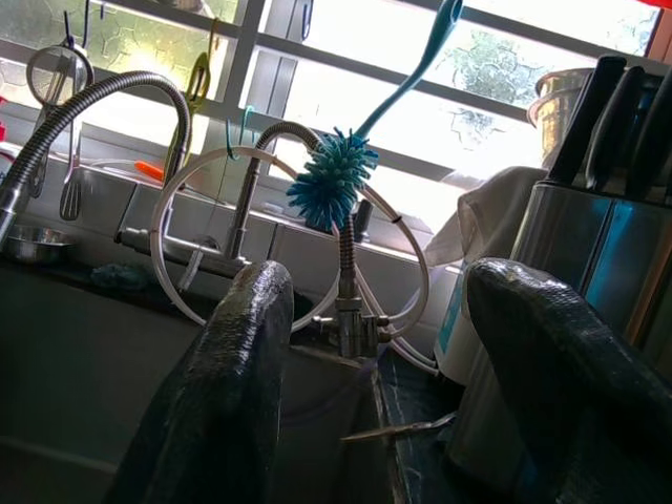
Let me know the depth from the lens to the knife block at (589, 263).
Roughly 0.29 metres.
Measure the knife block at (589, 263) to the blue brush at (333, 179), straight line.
Around 0.21 metres.
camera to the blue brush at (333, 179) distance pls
It's 0.37 metres away.
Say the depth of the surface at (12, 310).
Around 0.51 metres.
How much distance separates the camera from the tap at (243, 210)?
0.51 metres or so.
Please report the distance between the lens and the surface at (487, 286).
The depth is 0.09 metres.
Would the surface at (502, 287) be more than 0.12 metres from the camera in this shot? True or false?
false
